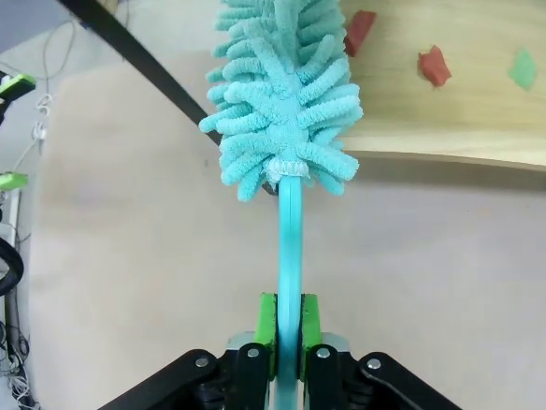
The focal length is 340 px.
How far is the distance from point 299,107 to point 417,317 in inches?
12.54

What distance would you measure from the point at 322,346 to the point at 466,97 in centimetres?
21.1

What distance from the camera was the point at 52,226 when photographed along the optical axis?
45.8 cm

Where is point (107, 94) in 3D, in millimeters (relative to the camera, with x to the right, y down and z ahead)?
(-259, -177, 471)

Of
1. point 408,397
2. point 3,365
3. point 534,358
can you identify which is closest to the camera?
point 408,397

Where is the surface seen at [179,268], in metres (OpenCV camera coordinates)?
(-0.116, 0.079, 0.407)

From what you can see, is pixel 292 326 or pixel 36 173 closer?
pixel 292 326

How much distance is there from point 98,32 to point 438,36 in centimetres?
24.6

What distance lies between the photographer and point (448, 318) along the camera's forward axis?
339 mm

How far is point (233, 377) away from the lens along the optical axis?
92mm

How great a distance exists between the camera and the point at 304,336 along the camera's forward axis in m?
0.114

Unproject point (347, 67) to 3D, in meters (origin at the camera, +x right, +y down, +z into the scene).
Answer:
(0.029, -0.053, 0.121)

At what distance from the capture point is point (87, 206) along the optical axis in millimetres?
447

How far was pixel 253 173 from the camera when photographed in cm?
12.9

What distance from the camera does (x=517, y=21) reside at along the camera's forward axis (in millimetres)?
215

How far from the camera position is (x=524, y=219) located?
1.099 ft

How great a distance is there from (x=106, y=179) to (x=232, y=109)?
0.390 m

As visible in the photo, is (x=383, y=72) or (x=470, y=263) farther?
(x=470, y=263)

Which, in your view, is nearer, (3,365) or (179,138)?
(179,138)

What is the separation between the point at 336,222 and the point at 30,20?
284.4cm

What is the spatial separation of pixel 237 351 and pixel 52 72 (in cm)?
227.7

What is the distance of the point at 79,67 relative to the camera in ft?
5.414

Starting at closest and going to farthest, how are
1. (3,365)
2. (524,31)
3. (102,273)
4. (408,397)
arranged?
(408,397) → (524,31) → (102,273) → (3,365)
